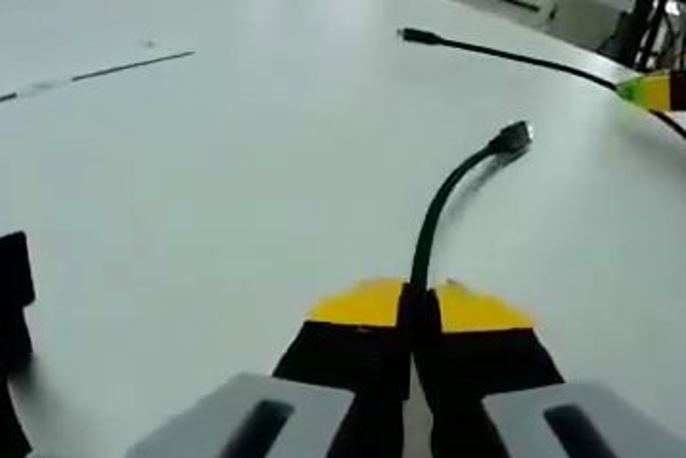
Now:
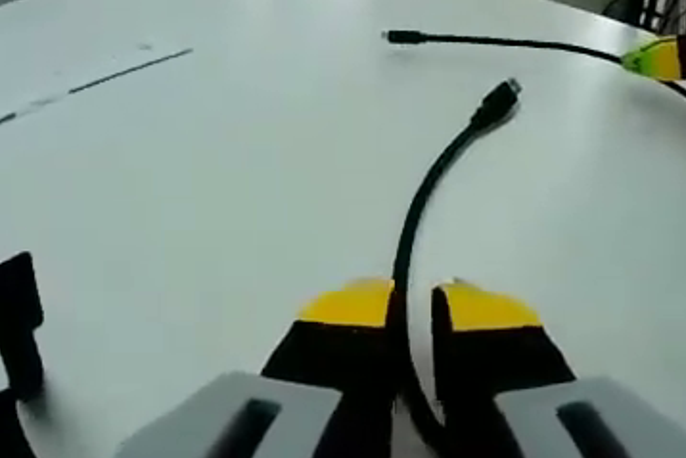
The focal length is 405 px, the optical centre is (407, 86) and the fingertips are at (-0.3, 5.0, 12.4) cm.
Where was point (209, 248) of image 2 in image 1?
[207, 244]
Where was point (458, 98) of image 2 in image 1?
[457, 120]
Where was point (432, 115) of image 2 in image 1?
[426, 135]
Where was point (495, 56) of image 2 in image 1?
[493, 82]
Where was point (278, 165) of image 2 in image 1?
[280, 171]
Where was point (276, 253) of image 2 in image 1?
[277, 254]
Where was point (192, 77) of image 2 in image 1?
[199, 77]
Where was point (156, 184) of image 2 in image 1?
[155, 179]
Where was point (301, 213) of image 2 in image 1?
[302, 218]
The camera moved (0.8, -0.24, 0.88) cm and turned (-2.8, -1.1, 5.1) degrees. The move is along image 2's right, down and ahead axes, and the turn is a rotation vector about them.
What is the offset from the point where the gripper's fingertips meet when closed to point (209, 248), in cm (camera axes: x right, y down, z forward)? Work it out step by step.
Same point in image 1: (207, 244)
Lens distortion: too large to triangulate
Depth ≈ 14.4 cm
Right of the camera ≈ -8.2 cm
Down from the camera ≈ 6.7 cm
Offset = (right, down, depth) − fingertips = (-8.2, 6.7, 14.4) − (-0.3, 5.0, 12.4) = (-7.9, 1.7, 2.0) cm
Between the fingers? no
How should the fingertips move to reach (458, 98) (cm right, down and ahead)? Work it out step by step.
Same point in image 1: (457, 120)
Lens distortion: small
Without the rotation = (457, 120) rotated by (2.8, 1.1, -5.1) degrees = (467, 95)
Disparity in x = 467 − 458 = 9 px, too small to triangulate
Depth ≈ 27.4 cm
Right of the camera = (x − centre x) × depth / focal length = (458 − 407) × 27.4 / 405 = 3.5 cm
Down from the camera = (y − centre y) × depth / focal length = (98 − 86) × 27.4 / 405 = 0.8 cm
Offset = (right, down, depth) − fingertips = (3.5, 0.8, 27.4) − (-0.3, 5.0, 12.4) = (3.8, -4.2, 15.0) cm
Between the fingers? no
